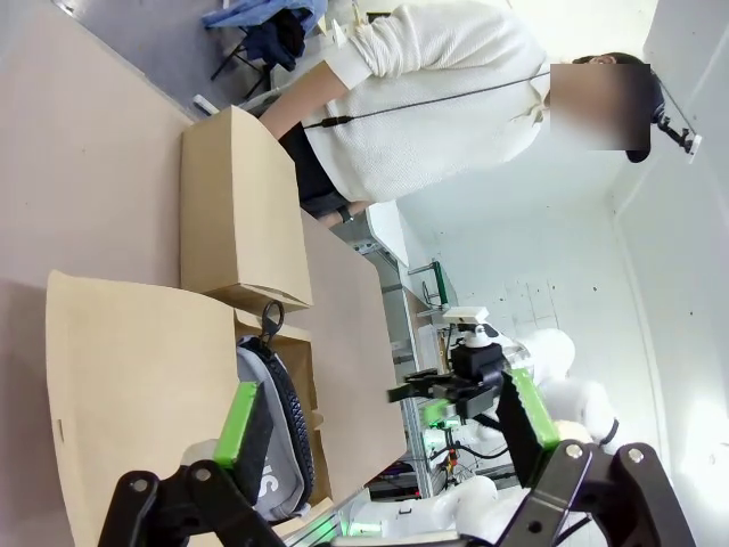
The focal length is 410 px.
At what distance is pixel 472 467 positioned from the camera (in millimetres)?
2830

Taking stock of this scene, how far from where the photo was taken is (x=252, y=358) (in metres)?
0.422

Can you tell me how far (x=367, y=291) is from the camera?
116.0 cm

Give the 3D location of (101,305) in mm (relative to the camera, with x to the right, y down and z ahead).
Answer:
(-194, 20, 263)

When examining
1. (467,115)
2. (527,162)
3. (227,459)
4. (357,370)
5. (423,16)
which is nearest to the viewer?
(227,459)

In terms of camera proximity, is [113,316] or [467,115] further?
[467,115]

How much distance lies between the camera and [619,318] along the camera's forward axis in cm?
321.3

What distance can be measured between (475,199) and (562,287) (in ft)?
3.749

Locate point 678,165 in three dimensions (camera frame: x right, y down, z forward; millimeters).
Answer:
(2094, -759, 2113)

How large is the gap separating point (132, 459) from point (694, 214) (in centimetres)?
295.0

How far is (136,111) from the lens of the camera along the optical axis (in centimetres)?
41.8

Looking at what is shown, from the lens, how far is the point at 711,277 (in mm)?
1910

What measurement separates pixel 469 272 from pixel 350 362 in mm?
3160

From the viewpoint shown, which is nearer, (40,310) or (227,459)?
(227,459)

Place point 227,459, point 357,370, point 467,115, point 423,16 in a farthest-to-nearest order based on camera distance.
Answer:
point 357,370
point 467,115
point 423,16
point 227,459

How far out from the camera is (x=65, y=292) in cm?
24.1

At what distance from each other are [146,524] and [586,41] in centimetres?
307.6

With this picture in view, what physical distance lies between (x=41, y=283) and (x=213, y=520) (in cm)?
31.3

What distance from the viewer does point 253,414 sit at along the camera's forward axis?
11.9 cm

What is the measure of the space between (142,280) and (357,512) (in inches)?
35.52

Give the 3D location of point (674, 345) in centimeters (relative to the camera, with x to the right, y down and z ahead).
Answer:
(236.5, 50.5, 248.9)

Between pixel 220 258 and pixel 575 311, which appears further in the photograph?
pixel 575 311

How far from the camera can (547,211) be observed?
3.759 m
